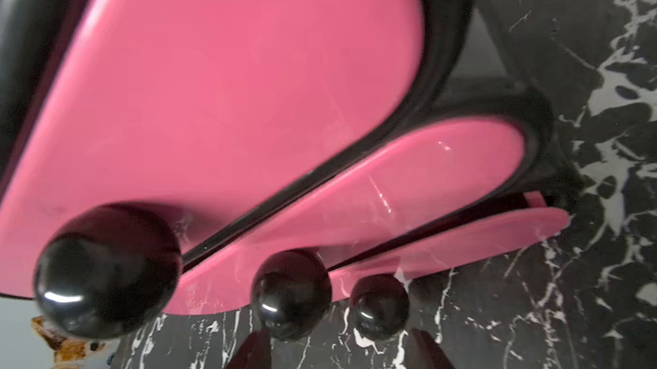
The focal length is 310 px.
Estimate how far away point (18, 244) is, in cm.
8.5
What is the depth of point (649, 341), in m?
0.118
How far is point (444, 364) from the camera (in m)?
0.079
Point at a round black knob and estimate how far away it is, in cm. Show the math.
Pixel: (107, 273)
Edge pixels: (73, 220), (142, 324)
Size in pixels = √((142 - 73)² + (324 - 220)²) = 125 px
Real size ≈ 2.7 cm
Distance from the camera = focal length × real size / size in pixels = 310 × 2.7 / 125 = 6.7 cm
